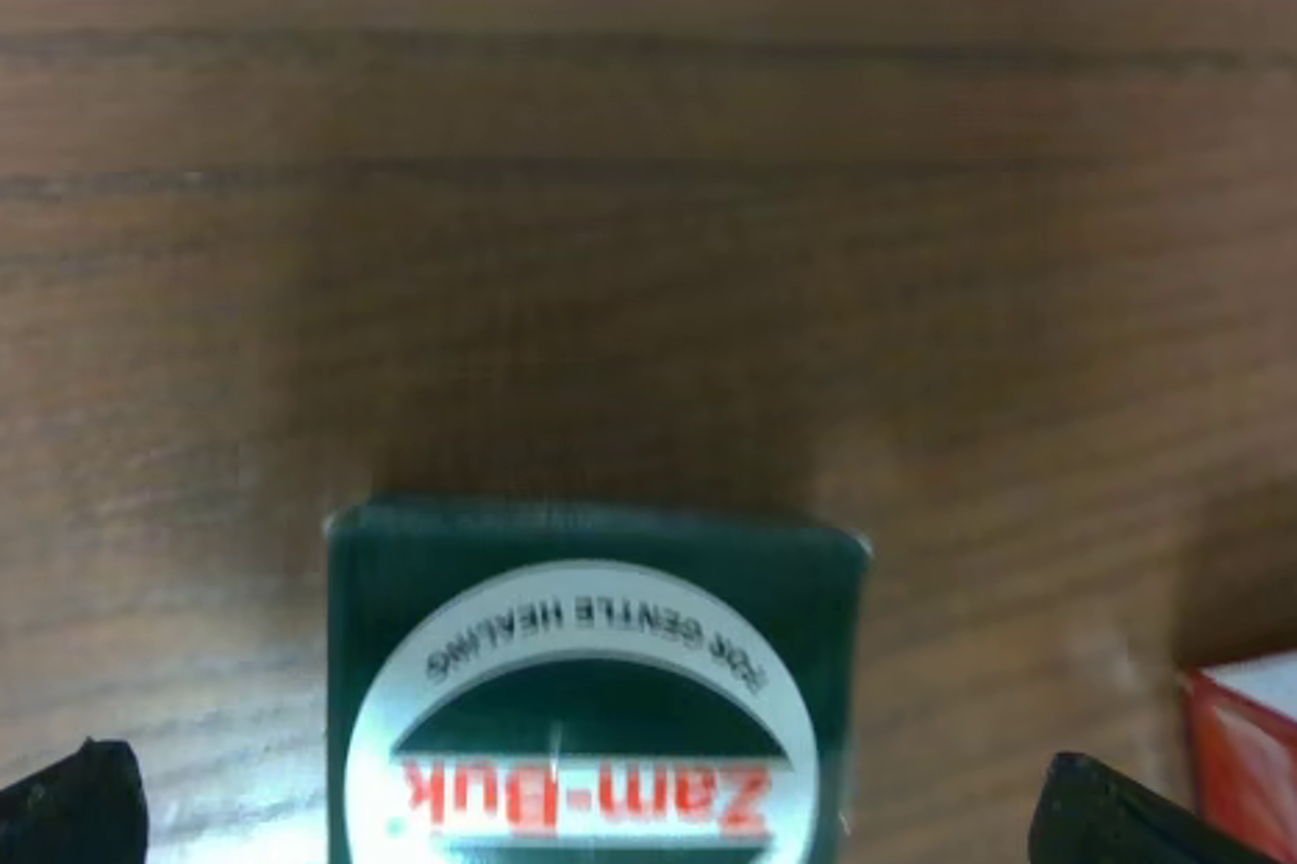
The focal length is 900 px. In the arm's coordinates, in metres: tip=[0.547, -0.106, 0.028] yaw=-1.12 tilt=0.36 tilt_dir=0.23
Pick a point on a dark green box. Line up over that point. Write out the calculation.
Dark green box: pixel (590, 651)
Where the gripper would land: (578, 789)
Offset right in the picture ≈ 0.001 m
Offset up in the picture ≈ 0.016 m
Picture right, in the arm's axes = (cos(yaw), sin(yaw)) = (cos(-1.12), sin(-1.12)) = (0.436, -0.900)
Picture up, in the arm's axes = (-sin(yaw), cos(yaw)) = (0.900, 0.436)
Move = offset right * picture right + offset up * picture up = 0.001 * (0.436, -0.900) + 0.016 * (0.900, 0.436) = (0.015, 0.006) m
Goal = tip + move = (0.547, -0.106) + (0.015, 0.006) = (0.562, -0.100) m
Distance to move = sqrt(0.015^2 + 0.006^2) = 0.016 m
Lined up already (within 0.02 m)? 0.016 < 0.02, so yes
